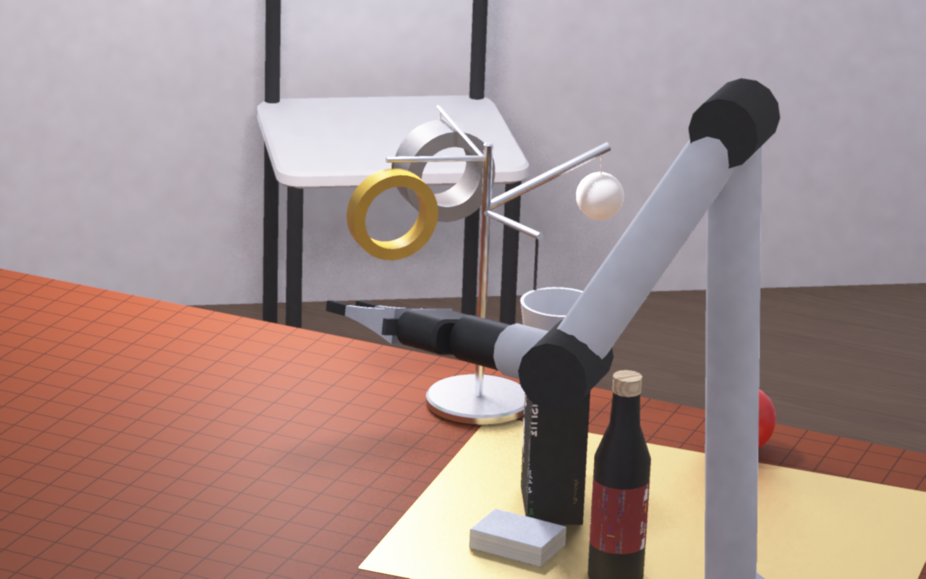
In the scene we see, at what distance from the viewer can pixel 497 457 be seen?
10.842 feet

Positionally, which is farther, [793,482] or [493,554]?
[793,482]

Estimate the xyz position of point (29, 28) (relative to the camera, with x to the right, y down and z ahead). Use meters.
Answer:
(-0.799, -0.480, 5.240)

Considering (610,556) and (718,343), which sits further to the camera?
(610,556)

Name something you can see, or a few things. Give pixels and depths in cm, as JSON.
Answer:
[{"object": "box", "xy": [517, 537], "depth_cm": 306.0}]

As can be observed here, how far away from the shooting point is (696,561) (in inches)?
121.01

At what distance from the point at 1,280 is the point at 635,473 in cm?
114.7

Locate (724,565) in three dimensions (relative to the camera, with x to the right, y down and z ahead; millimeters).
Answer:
(243, 257, 2645)

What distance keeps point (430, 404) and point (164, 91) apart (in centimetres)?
204.7

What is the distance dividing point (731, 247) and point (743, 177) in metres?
0.065

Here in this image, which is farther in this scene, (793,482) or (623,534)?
(793,482)

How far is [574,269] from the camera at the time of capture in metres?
5.602

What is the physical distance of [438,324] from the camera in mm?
2580

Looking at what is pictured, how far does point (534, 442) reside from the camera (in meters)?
3.106

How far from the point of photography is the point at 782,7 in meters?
5.473

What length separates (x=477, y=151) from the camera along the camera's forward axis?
3.350 metres

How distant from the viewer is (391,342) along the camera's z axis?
2.628 m

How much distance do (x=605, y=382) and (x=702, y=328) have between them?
0.343 meters
